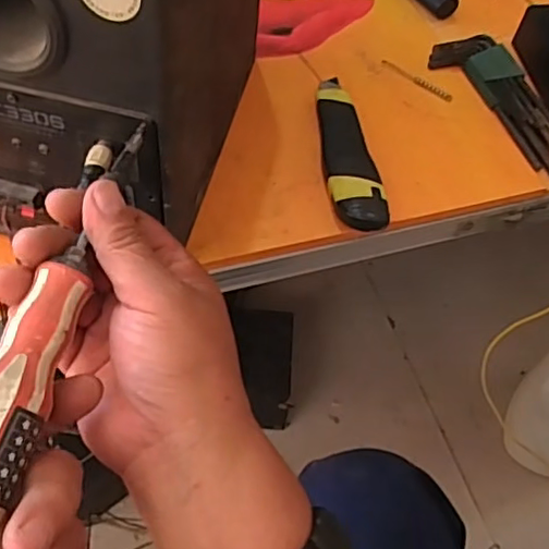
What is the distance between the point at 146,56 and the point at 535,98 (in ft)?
1.23

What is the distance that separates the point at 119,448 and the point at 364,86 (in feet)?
1.29

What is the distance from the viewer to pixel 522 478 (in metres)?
0.92

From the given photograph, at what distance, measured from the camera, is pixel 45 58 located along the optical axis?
0.30 m

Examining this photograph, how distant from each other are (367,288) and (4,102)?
0.82 meters

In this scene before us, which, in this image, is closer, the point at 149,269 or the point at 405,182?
the point at 149,269

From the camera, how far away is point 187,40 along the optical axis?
32.4cm

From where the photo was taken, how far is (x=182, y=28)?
0.31 metres

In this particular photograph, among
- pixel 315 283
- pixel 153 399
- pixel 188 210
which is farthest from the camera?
pixel 315 283

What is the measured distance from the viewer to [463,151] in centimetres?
52.3

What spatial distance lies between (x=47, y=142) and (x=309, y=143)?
0.22 metres

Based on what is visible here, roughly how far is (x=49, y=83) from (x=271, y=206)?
19.7cm

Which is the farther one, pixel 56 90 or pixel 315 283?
pixel 315 283

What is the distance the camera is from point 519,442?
91.3cm

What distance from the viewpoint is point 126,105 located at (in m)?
0.32

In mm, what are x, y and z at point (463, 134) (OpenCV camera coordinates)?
(156, -115, 533)

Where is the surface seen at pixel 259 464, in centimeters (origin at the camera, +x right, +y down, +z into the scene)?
(-0.6, 7.9, 27.2)

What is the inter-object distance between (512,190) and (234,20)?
247 millimetres

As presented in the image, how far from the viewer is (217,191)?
477 millimetres

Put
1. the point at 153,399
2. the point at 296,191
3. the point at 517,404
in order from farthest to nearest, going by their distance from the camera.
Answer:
the point at 517,404 → the point at 296,191 → the point at 153,399

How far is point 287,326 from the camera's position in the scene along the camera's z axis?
2.959 ft

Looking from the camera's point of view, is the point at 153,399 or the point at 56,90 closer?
the point at 153,399

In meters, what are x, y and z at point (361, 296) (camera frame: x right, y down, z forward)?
(0.143, 0.037, 1.074)
